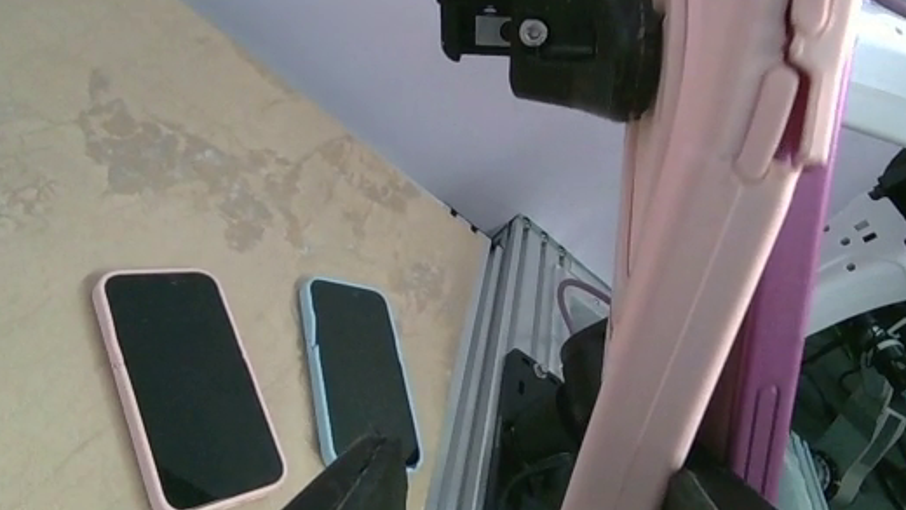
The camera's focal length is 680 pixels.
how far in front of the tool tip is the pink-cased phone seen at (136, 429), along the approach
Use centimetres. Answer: Roughly 20.0 centimeters.
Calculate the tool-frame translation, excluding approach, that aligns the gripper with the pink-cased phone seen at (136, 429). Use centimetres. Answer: Shift 20.2 centimeters to the left and 17.4 centimeters down.
